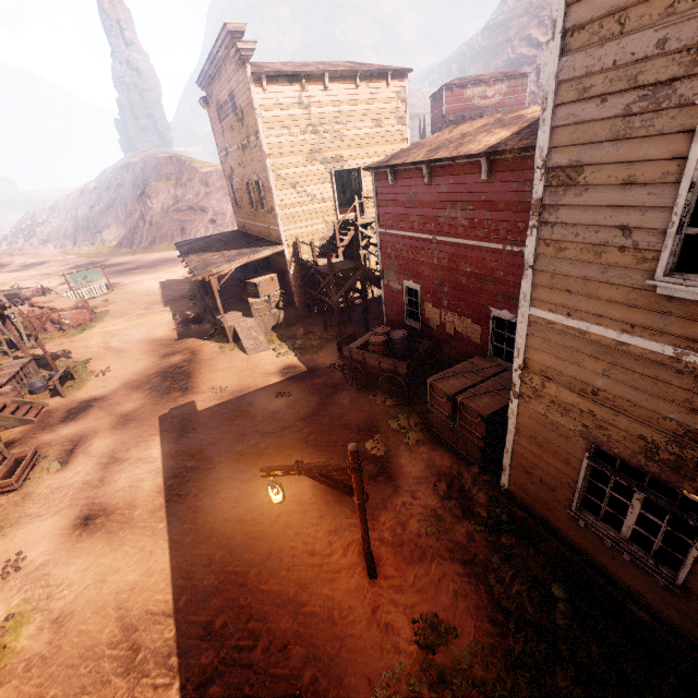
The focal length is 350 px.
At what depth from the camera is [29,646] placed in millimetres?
6617

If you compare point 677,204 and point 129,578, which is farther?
point 129,578

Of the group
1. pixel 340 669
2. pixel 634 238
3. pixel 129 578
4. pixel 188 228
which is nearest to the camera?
pixel 634 238

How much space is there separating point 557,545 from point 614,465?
2129 millimetres

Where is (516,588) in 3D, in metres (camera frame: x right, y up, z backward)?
(3.08, -4.41, -6.43)

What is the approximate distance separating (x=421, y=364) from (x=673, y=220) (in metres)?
8.61

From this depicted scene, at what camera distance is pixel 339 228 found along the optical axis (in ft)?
59.4

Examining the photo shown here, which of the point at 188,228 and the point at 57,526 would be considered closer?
the point at 57,526

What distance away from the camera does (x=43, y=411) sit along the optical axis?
14.3 meters

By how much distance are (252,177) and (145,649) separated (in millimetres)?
18864

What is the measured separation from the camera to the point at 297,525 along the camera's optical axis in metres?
8.19

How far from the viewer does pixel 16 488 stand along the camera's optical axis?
10.2 m

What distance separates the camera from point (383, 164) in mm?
11438

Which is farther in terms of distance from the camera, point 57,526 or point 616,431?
point 57,526

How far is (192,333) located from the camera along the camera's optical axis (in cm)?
1992

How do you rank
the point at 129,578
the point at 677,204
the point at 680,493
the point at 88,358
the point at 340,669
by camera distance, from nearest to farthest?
the point at 677,204 → the point at 680,493 → the point at 340,669 → the point at 129,578 → the point at 88,358

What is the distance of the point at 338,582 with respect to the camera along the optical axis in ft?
22.7

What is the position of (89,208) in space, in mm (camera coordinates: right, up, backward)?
(-49402, 26729, -66562)

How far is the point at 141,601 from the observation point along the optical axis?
7.09 m

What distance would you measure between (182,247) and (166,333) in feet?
25.2

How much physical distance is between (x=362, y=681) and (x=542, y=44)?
87.5 meters

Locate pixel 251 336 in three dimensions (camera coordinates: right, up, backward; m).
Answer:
(-4.82, 0.62, -17.23)

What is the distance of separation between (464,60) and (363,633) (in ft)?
331
